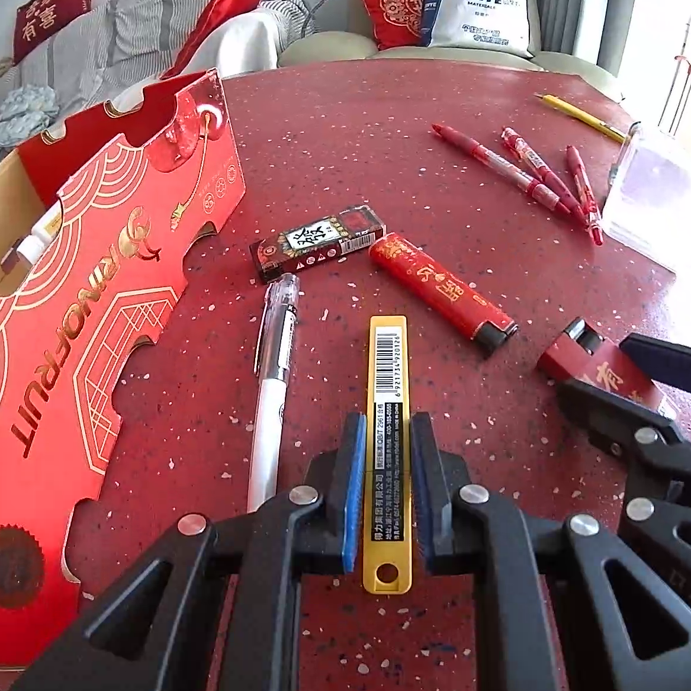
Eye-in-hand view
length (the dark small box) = 67 mm
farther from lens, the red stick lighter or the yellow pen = the yellow pen
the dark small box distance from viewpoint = 171 mm
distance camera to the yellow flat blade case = 125 mm
